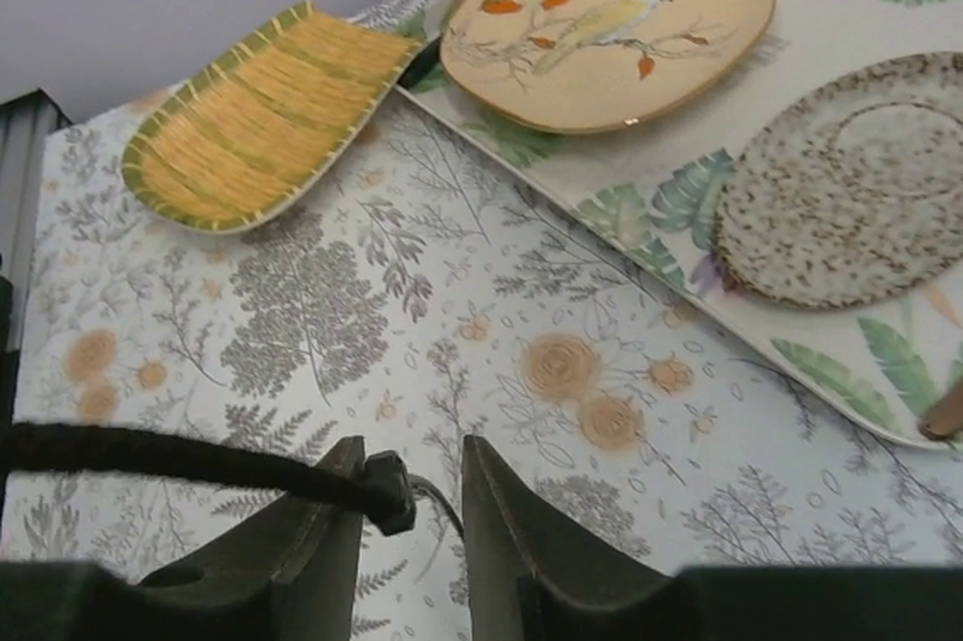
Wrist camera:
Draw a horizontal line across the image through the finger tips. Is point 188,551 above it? no
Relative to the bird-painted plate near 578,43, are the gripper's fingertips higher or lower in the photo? lower
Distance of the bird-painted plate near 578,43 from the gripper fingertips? 389 mm
